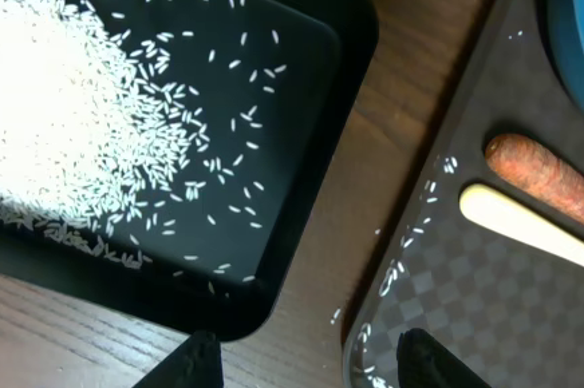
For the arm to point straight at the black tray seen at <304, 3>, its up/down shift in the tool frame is 64 millimeters up.
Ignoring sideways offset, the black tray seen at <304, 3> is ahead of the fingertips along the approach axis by 188 millimeters.
